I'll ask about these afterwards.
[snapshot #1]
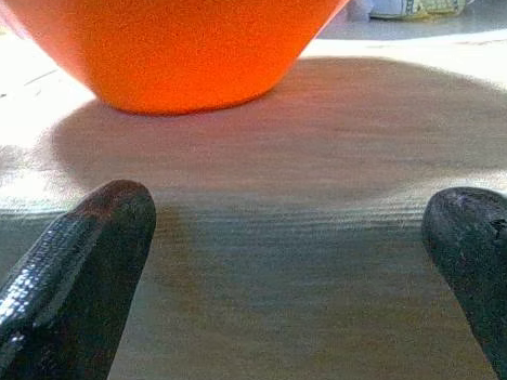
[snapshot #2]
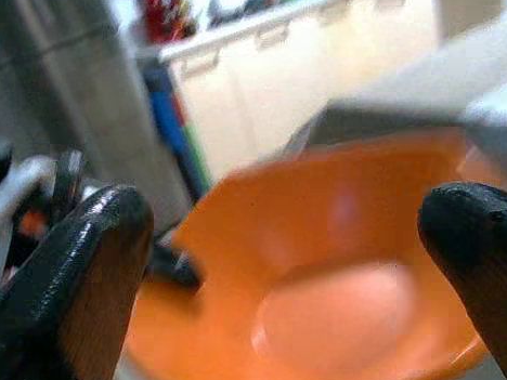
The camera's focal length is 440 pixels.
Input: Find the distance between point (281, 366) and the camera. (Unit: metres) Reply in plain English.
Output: Depth: 0.249 metres.
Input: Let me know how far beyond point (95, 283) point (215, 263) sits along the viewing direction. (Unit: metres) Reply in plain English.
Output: About 0.226 metres further away.
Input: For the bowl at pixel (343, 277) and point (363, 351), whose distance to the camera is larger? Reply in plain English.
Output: The bowl at pixel (343, 277) sits farther back.
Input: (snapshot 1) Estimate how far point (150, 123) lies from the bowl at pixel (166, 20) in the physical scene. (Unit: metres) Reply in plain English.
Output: Estimated: 0.055 metres.
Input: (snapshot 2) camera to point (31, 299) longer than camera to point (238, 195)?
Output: no
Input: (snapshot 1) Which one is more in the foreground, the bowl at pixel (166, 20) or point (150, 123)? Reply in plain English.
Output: The bowl at pixel (166, 20) is in front.
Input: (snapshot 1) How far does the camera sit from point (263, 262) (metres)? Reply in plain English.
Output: That's 0.115 metres.
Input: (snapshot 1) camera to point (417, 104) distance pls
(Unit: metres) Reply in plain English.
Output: 0.178 metres, roughly.
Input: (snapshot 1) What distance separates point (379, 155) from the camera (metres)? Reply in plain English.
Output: I'd estimate 0.135 metres.
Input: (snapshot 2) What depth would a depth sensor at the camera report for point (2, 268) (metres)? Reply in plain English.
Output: 0.212 metres, roughly.
